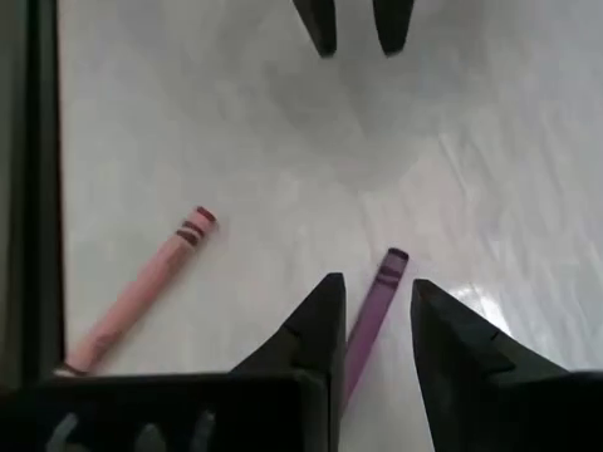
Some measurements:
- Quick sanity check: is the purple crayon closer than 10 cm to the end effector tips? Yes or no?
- yes
